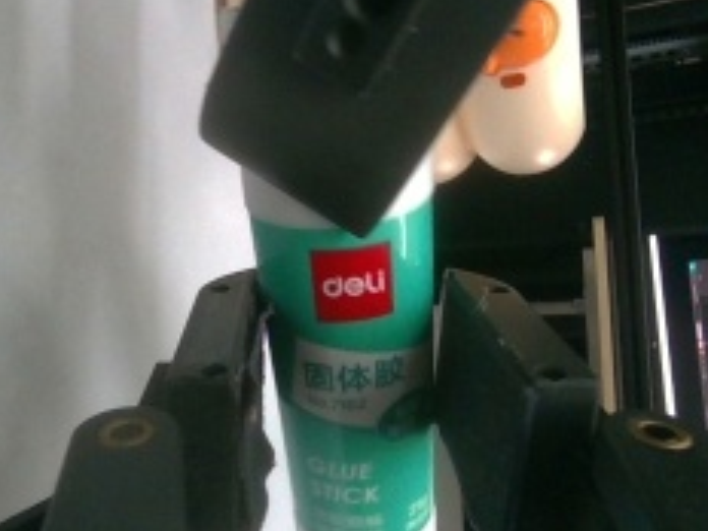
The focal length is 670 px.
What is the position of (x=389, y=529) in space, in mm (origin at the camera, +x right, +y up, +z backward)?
(5, -41, -103)

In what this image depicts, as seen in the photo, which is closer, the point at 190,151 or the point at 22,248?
the point at 22,248

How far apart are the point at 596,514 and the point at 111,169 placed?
0.12 m

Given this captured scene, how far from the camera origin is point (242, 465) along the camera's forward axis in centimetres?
7.2

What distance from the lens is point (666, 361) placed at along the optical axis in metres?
1.57

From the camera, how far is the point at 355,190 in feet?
0.23

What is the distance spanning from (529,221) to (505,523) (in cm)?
166.7

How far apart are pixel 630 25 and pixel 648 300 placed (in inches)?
21.94

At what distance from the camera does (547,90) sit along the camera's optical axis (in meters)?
0.18

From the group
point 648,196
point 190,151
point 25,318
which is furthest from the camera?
point 648,196

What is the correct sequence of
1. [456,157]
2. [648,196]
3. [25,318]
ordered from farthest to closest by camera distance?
1. [648,196]
2. [456,157]
3. [25,318]

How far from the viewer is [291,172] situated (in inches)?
2.80

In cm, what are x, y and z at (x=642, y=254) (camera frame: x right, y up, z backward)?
(44.2, 1.5, -107.6)

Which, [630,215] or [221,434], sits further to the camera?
[630,215]

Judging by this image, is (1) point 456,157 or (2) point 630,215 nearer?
(1) point 456,157

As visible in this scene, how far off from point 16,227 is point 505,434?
0.10 metres

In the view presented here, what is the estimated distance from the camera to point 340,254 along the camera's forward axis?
8.9 centimetres

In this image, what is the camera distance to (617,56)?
1118mm

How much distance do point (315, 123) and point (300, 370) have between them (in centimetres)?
3.3

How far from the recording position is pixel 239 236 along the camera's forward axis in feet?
0.68

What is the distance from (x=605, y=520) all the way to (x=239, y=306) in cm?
4.8

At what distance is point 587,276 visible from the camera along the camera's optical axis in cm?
124.7

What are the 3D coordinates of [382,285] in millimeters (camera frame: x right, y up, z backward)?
(4, -3, -92)
